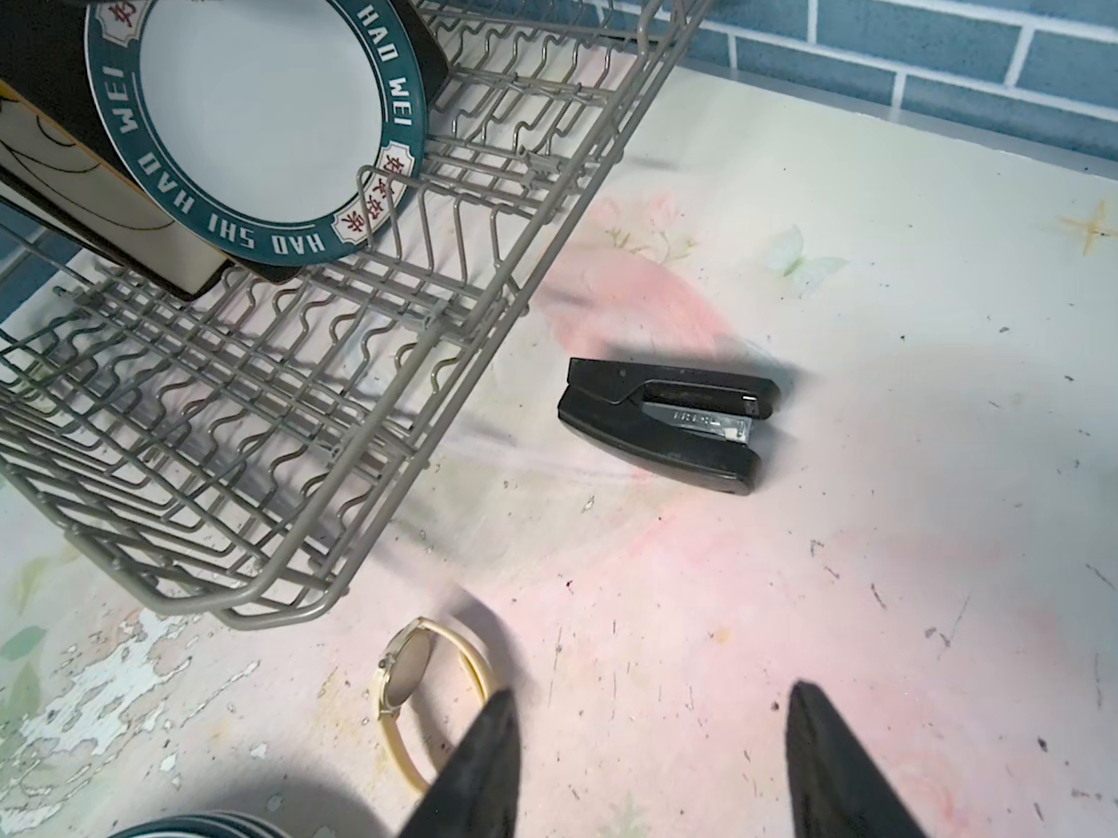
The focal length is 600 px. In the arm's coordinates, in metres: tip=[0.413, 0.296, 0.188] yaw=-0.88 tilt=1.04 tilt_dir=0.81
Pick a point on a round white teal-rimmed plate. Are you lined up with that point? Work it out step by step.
Round white teal-rimmed plate: at (258, 83)
Where the gripper would land if lowered vertically: (727, 749)
Gap right in the image: about -0.233 m
Gap up in the image: about 0.298 m
Image right, in the arm's axes = (cos(yaw), sin(yaw)) = (cos(-0.88), sin(-0.88)) = (0.637, -0.771)
Image up, in the arm's axes = (-sin(yaw), cos(yaw)) = (0.771, 0.637)
Move = gap right * image right + gap up * image up = -0.233 * (0.637, -0.771) + 0.298 * (0.771, 0.637) = (0.081, 0.369) m
Target = tip + move = (0.413, 0.296) + (0.081, 0.369) = (0.494, 0.665) m
Length of the move = sqrt(0.081^2 + 0.369^2) = 0.378 m
Lined up (within 0.02 m)? 0.378 >= 0.02, so no
